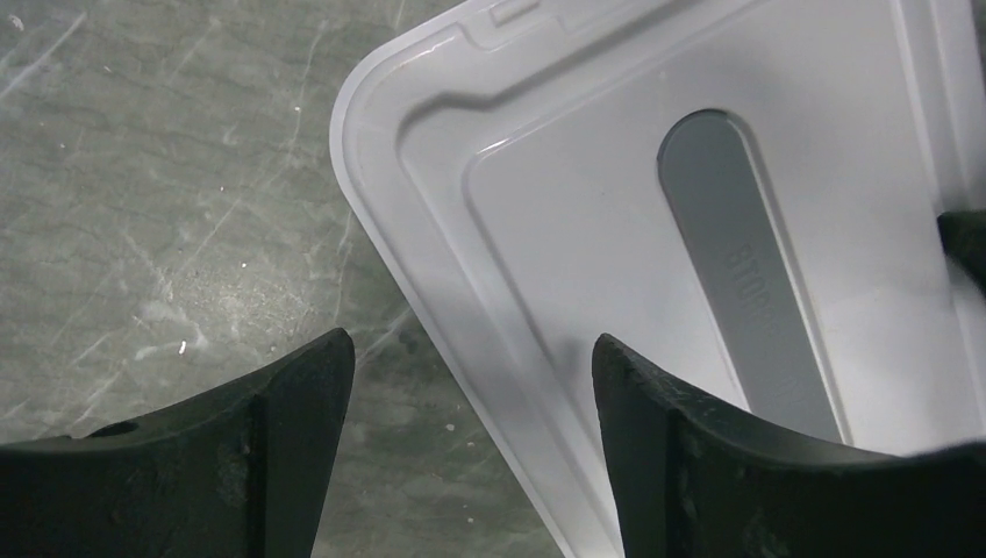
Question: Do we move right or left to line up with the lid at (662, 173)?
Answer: Right

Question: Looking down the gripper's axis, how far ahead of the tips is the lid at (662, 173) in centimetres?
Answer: Around 6.5 cm

